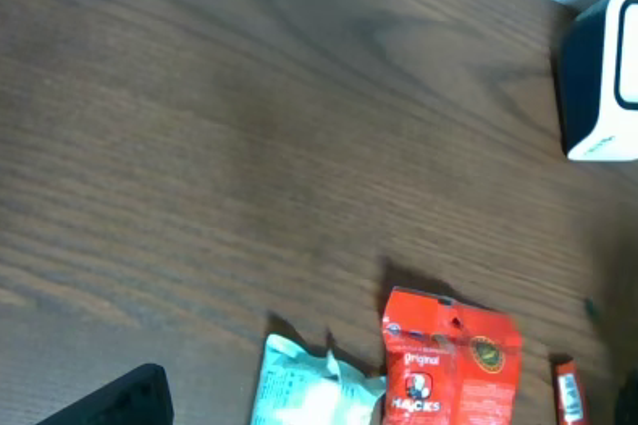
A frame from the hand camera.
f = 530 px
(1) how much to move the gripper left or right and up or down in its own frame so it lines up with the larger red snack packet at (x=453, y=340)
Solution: right: 4.3 cm, down: 16.3 cm
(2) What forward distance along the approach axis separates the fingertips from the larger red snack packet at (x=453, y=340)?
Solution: roughly 20.8 cm
